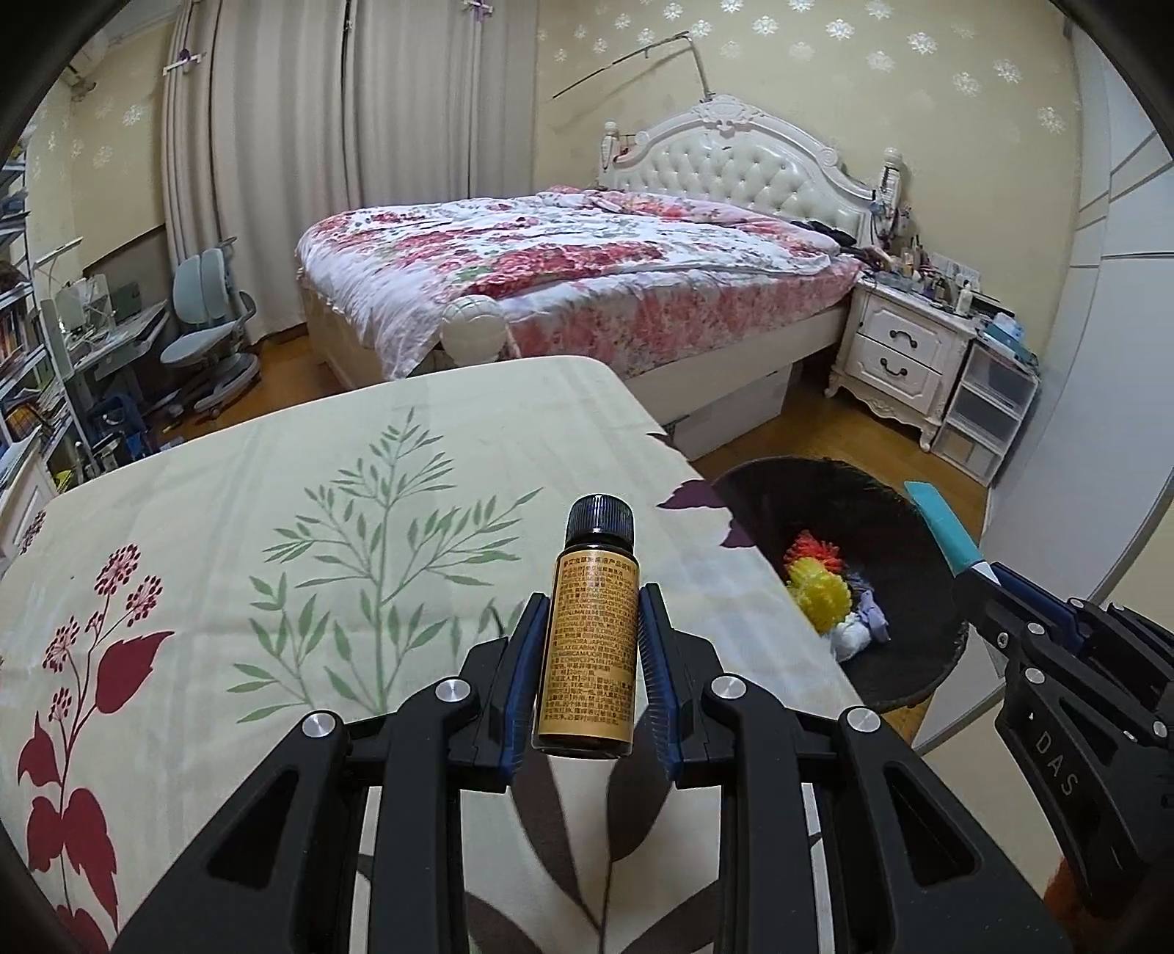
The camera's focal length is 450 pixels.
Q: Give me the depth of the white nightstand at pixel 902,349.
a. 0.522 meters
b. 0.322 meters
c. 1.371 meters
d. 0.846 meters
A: c. 1.371 meters
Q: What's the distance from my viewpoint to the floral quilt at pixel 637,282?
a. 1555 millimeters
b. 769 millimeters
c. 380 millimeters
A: b. 769 millimeters
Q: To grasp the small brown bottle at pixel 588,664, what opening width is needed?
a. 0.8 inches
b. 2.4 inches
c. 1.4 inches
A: a. 0.8 inches
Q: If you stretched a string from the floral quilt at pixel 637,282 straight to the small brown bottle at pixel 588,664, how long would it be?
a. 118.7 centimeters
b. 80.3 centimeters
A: b. 80.3 centimeters
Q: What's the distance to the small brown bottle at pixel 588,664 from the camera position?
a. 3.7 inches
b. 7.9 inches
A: a. 3.7 inches
